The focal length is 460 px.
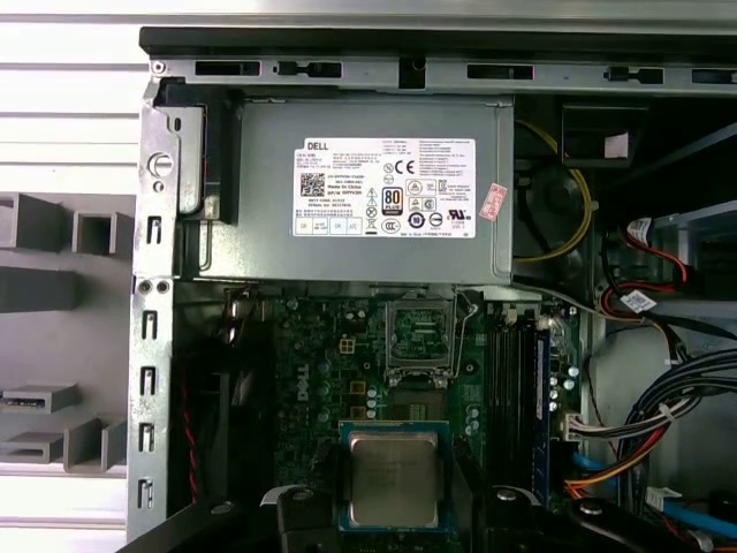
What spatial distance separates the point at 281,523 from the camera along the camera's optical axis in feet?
0.31

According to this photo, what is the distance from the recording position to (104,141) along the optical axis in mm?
356

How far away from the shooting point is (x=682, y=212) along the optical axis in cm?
25.0

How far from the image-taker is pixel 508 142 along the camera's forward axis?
193 mm

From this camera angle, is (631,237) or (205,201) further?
(631,237)

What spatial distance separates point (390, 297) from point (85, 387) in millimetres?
243

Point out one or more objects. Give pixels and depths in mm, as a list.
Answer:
- grey power supply (374, 190): 194 mm
- metal-framed socket (420, 336): 332 mm
- cpu (392, 475): 151 mm

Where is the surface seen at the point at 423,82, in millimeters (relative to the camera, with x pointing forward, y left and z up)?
(187, -22, 82)

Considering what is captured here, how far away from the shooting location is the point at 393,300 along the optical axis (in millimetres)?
333

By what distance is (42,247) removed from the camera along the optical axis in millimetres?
331

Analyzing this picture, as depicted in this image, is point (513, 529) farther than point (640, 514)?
No

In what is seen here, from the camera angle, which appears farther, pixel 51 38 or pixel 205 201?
pixel 51 38

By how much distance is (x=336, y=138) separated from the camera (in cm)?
19.4

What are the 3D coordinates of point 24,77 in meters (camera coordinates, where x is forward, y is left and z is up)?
(0.359, 0.274, 0.163)

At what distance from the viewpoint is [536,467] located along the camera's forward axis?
1.026ft

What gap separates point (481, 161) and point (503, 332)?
0.17m

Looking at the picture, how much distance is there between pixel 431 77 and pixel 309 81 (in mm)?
50

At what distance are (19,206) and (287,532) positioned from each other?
0.33m
